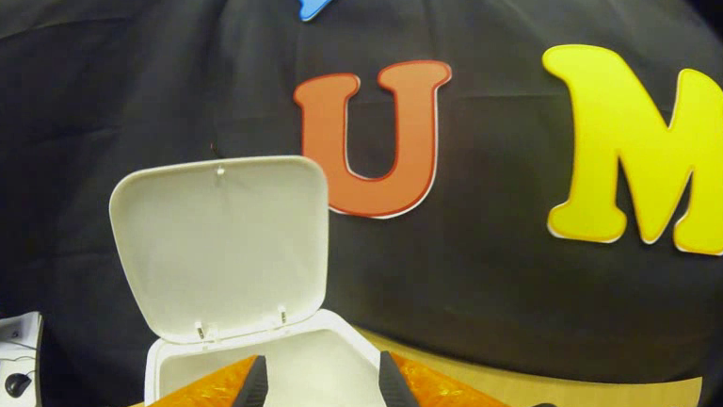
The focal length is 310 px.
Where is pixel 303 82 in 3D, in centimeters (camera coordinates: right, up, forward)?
(-11.3, 28.9, 57.9)

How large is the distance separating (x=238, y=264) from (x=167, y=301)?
0.08 metres

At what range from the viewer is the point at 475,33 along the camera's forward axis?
0.39 meters

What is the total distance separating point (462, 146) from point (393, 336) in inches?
17.99

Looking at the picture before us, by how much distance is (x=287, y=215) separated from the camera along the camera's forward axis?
0.27 m

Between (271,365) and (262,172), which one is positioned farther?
(271,365)

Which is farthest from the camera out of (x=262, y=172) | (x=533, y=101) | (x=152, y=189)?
(x=533, y=101)

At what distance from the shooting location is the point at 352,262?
586 mm

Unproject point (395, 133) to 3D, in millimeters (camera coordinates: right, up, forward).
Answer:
(59, 133, 492)

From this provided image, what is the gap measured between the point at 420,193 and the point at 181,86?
64.9 cm

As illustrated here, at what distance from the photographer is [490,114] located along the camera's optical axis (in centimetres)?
40.4

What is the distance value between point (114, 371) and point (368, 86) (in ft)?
4.14

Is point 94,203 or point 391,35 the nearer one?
point 391,35

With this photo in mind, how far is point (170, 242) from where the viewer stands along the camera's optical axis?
0.21 meters

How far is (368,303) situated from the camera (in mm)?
590

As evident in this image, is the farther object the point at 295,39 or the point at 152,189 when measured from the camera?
the point at 295,39

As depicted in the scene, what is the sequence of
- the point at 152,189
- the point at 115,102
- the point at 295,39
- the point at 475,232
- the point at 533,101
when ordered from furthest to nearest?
1. the point at 115,102
2. the point at 295,39
3. the point at 475,232
4. the point at 533,101
5. the point at 152,189

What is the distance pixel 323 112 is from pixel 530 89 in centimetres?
37.6

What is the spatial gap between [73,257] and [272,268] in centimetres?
88.8

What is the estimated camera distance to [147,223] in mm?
198

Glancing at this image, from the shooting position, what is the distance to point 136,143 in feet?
2.20

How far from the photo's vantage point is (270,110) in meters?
0.64

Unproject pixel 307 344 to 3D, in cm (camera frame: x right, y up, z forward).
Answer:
(-6.0, -18.5, 31.3)
